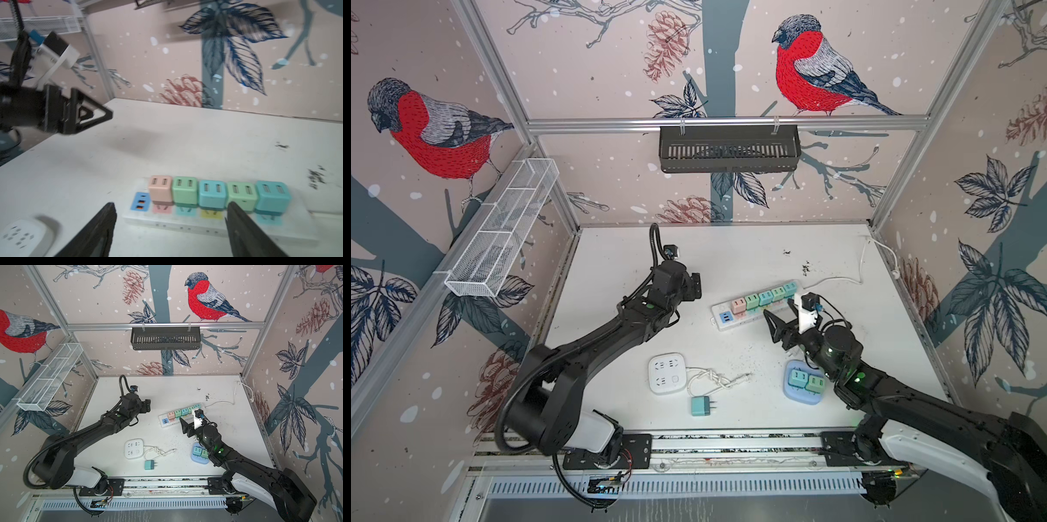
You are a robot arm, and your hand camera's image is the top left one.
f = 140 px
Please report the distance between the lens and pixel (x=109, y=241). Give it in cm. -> 8.6
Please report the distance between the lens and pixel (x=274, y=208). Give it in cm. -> 21.1
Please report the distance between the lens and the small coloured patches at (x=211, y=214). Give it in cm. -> 23.6
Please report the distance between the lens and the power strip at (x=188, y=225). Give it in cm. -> 23.1
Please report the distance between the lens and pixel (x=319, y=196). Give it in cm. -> 26.3
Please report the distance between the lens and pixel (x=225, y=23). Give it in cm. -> 45.2
